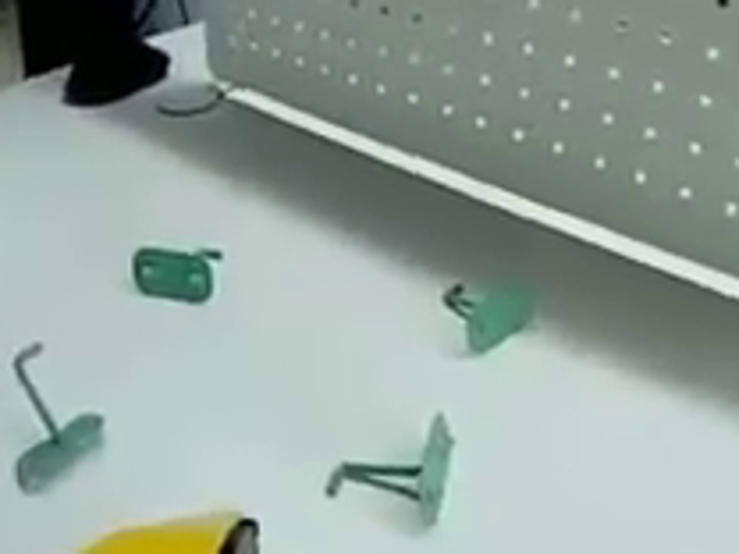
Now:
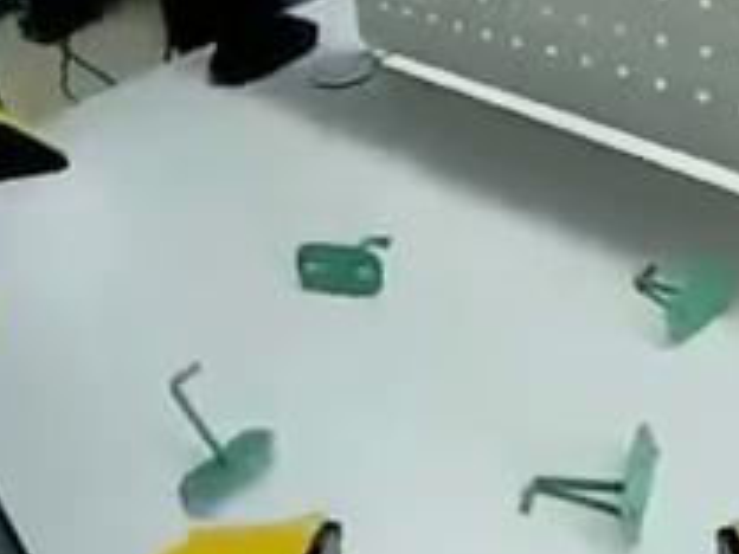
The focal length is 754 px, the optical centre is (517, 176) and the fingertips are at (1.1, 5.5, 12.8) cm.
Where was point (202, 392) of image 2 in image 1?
[42, 373]
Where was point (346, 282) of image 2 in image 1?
[179, 288]
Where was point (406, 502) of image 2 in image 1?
[222, 483]
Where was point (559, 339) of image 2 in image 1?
[365, 347]
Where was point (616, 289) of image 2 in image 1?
[424, 305]
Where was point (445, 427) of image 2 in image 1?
[260, 418]
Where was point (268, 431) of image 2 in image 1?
[99, 416]
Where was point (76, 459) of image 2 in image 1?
out of view
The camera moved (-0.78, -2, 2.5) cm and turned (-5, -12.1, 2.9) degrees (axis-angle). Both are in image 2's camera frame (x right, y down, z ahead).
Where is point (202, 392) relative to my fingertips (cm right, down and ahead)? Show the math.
Same point in image 1: (42, 373)
Lens distortion: too large to triangulate
Depth by eye: about 29.5 cm
Right of the camera: about -13.6 cm
Down from the camera: about 9.3 cm
Offset = (right, down, depth) - fingertips = (-13.6, 9.3, 29.5) - (1.1, 5.5, 12.8) = (-14.7, 3.8, 16.7) cm
Would the fingertips close on that exact spot? no
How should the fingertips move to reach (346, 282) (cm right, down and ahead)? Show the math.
Same point in image 1: (179, 288)
Lens distortion: too large to triangulate
Depth by eye: about 34.2 cm
Right of the camera: about -8.0 cm
Down from the camera: about 4.9 cm
Offset = (right, down, depth) - fingertips = (-8.0, 4.9, 34.2) - (1.1, 5.5, 12.8) = (-9.1, -0.6, 21.4) cm
Would the fingertips close on that exact spot? no
